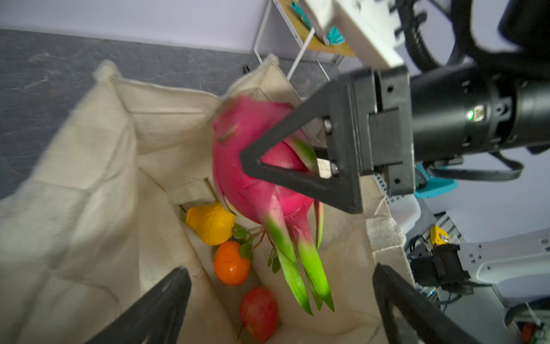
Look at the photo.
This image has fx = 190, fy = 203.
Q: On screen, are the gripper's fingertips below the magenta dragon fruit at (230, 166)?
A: Yes.
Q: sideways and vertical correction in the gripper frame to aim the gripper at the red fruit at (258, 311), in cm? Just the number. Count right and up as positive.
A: -3, -21
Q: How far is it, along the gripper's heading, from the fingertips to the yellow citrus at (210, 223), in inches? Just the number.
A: 7
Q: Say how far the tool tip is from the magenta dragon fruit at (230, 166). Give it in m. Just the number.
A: 0.08
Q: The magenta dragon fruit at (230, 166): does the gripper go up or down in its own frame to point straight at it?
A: up
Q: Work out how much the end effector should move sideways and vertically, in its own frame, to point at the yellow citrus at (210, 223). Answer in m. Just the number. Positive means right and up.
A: -0.10, -0.12
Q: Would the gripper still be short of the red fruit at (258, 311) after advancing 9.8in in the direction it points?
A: No.
